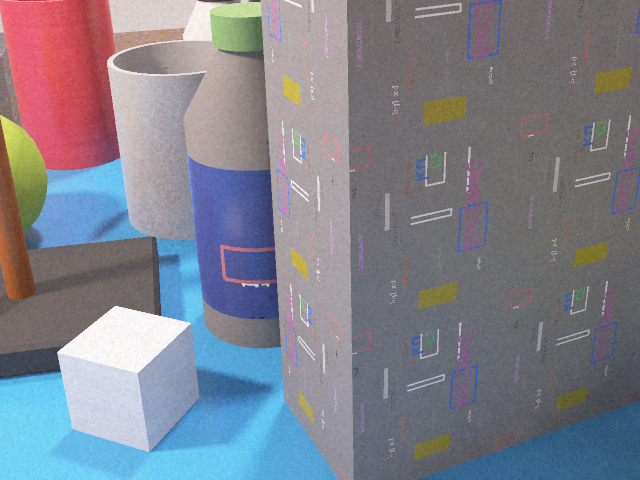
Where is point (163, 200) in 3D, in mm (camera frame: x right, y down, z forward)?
(-85, -22, 461)

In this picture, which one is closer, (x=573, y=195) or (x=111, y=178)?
(x=573, y=195)

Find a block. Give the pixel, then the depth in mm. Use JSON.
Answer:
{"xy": [130, 377], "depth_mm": 299}

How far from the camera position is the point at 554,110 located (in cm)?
25.4

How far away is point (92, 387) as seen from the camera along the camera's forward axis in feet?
1.016

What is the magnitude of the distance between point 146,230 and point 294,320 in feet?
0.647

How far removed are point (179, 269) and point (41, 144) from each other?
18.8 cm

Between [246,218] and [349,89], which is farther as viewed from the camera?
[246,218]

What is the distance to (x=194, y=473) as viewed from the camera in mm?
301

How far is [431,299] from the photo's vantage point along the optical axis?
0.864ft

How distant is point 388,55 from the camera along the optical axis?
0.223 m

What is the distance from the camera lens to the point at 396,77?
0.226 metres

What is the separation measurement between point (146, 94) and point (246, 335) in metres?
0.146

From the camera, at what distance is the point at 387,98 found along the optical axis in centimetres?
22.8

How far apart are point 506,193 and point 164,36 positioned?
4626 mm

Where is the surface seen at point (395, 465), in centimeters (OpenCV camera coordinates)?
(2.6, 7.6, 28.7)

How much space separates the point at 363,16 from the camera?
21.5 centimetres

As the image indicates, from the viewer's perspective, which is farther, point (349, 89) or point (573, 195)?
point (573, 195)
